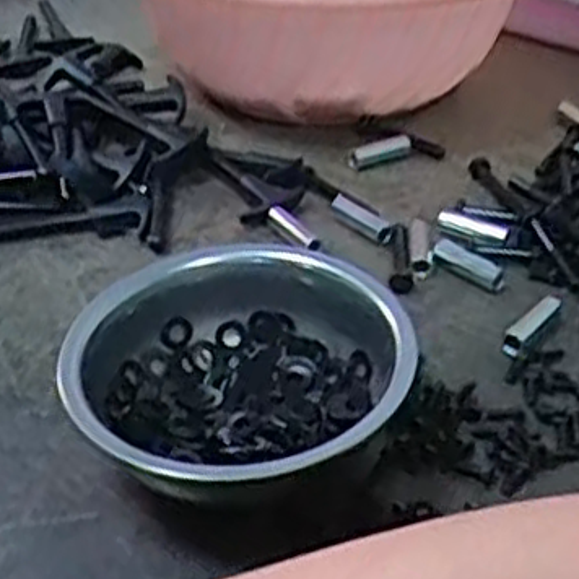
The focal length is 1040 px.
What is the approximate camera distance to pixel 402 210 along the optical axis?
0.791 metres

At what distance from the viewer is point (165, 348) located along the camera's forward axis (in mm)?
598

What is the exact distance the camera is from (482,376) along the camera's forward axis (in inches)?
23.73

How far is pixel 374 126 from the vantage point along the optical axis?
0.868m

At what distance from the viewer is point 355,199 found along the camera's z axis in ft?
2.499

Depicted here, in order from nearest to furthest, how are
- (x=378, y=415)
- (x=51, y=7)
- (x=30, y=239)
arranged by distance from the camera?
(x=378, y=415)
(x=30, y=239)
(x=51, y=7)

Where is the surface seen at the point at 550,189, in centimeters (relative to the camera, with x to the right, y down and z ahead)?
(19.4, -7.4, 79.4)

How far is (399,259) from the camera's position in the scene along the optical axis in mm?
705

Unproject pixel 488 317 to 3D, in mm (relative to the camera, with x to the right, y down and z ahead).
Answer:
(125, 18, 662)

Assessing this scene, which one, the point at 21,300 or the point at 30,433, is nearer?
the point at 30,433

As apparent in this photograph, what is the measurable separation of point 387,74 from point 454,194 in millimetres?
109

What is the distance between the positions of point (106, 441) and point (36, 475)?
0.087 meters

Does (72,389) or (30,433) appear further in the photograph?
(30,433)

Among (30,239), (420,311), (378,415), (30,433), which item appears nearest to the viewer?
(378,415)

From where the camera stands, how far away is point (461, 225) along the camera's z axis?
0.734 m

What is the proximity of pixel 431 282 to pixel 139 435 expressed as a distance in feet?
0.794

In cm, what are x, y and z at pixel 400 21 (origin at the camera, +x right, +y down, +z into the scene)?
(7.9, -19.1, 76.1)

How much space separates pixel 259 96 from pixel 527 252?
0.891 ft

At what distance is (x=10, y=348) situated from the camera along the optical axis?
633 millimetres

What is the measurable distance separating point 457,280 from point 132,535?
0.975 ft

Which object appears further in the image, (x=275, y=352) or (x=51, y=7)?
(x=51, y=7)

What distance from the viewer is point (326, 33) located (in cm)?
76.4

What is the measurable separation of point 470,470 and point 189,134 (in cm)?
41.5
